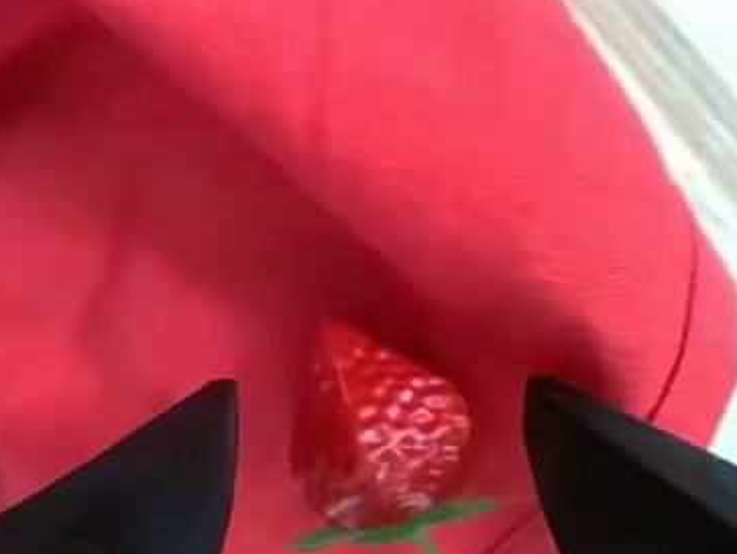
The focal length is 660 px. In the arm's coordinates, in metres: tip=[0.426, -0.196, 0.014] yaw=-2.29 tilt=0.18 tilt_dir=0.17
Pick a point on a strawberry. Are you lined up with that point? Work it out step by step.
Strawberry: at (381, 430)
Where the gripper would land: (392, 405)
Offset right in the picture ≈ -0.001 m
Offset up in the picture ≈ 0.000 m
Picture right, in the arm's axes = (cos(yaw), sin(yaw)) = (cos(-2.29), sin(-2.29)) = (-0.659, -0.752)
Picture up, in the arm's axes = (-sin(yaw), cos(yaw)) = (0.752, -0.659)
Move = offset right × picture right + offset up × picture up = -0.001 × (-0.659, -0.752) + 0.000 × (0.752, -0.659) = (0.001, 0.001) m
Target = tip + move = (0.426, -0.196) + (0.001, 0.001) = (0.427, -0.195) m
Length of the move = √(0.001² + 0.001²) = 0.001 m
Lined up (within 0.02 m)? 0.001 < 0.02, so yes
